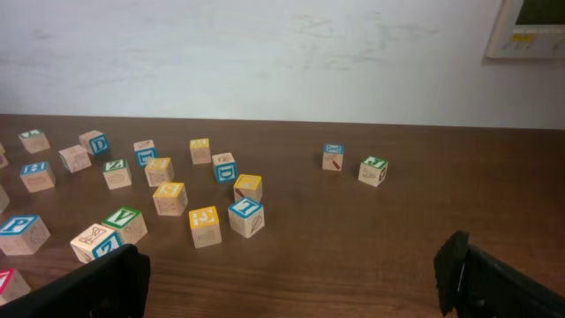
Work out how far the point at (419, 202) is from the camera's viewpoint. I need it in cm. Answer: 39.5
Give an estimate of the distance between the point at (264, 244) and the point at (306, 244). I need it in cm. Answer: 4.8
How far is the point at (517, 178) from me, looking through this camera, in cm? Answer: 44.5
depth from camera for the point at (264, 244)
I need it in cm. Answer: 32.7
depth check: the point at (399, 59) vs the point at (332, 298), which is farther Answer: point at (399, 59)
Estimate depth: the point at (306, 244). I need it in cm. Answer: 32.7
Checking: how far is the point at (26, 240) from my camera right now, in cm? Answer: 30.5
